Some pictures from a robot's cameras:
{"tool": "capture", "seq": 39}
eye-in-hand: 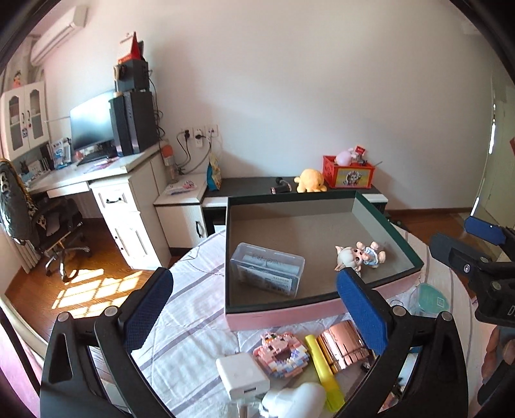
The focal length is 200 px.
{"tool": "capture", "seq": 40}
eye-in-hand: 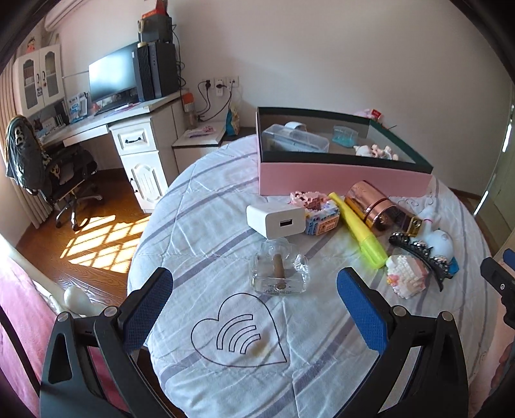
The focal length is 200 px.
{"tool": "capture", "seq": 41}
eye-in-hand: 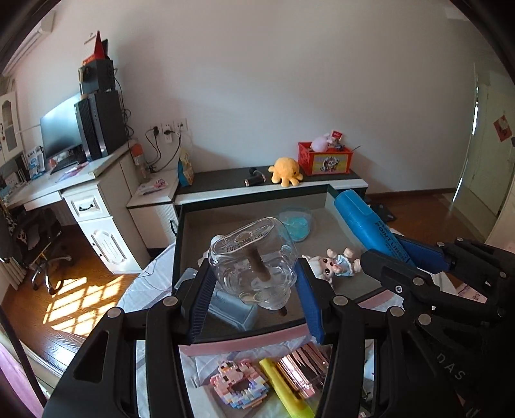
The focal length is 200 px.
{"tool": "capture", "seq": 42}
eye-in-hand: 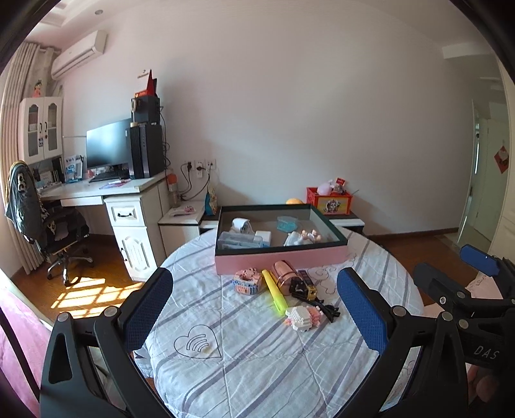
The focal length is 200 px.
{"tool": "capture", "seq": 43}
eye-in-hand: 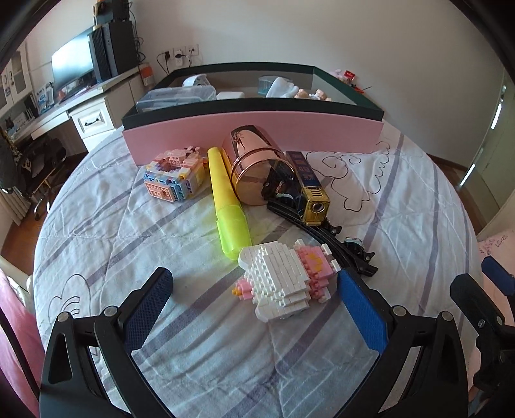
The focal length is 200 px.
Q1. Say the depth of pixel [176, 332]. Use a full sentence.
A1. Looking through the camera, pixel [176, 332] is about 9.1 cm away.

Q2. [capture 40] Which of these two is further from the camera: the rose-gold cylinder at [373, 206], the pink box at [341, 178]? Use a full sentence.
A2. Of the rose-gold cylinder at [373, 206] and the pink box at [341, 178], the one with the larger depth is the pink box.

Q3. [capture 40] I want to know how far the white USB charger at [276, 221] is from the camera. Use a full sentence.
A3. Relative to the camera, the white USB charger at [276, 221] sits at a depth of 16.3 cm.

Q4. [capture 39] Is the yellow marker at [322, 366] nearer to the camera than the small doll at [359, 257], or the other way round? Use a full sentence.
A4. In the comparison between the small doll at [359, 257] and the yellow marker at [322, 366], the closer to the camera is the yellow marker.

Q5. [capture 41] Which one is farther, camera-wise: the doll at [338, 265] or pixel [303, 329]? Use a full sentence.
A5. Given the doll at [338, 265] and pixel [303, 329], the farther one from the lens is the doll at [338, 265].

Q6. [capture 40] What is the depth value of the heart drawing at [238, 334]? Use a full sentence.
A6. The range from the camera to the heart drawing at [238, 334] is 12.3 cm.

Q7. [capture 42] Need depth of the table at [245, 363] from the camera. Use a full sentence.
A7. Seen from the camera, the table at [245, 363] lies at a depth of 20.0 cm.

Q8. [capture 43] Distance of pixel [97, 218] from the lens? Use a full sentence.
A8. The distance from the camera to pixel [97, 218] is 13.9 cm.

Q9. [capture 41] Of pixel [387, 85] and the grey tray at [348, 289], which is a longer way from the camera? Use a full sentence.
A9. Depth comparison of pixel [387, 85] and the grey tray at [348, 289]: the farther is pixel [387, 85].

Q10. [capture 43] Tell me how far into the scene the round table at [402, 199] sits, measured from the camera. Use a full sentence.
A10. The round table at [402, 199] lies at roughly 15.7 cm from the camera.

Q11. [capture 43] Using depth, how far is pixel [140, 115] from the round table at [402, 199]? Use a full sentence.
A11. The round table at [402, 199] lies at a distance from pixel [140, 115] of about 26.9 cm.

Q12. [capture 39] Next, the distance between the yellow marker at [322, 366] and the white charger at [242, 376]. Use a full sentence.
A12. From the yellow marker at [322, 366] to the white charger at [242, 376] it is 8.3 cm.

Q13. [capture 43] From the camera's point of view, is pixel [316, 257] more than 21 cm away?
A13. nope

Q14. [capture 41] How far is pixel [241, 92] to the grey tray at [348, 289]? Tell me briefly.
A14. Straight-line distance, pixel [241, 92] to the grey tray at [348, 289]: 120.0 cm.

